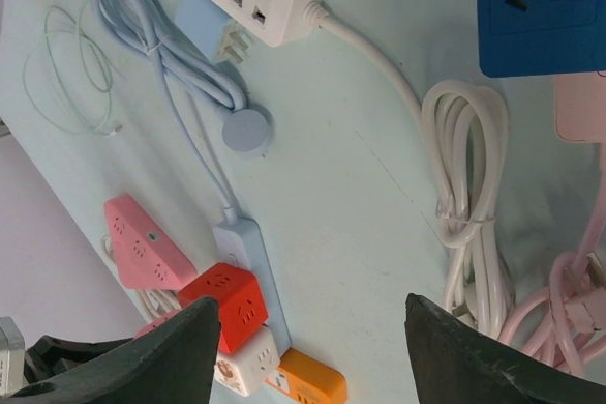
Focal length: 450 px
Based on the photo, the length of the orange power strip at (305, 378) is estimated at 0.08 m.
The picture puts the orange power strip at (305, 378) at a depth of 0.49 m.
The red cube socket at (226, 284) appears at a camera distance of 0.43 m.
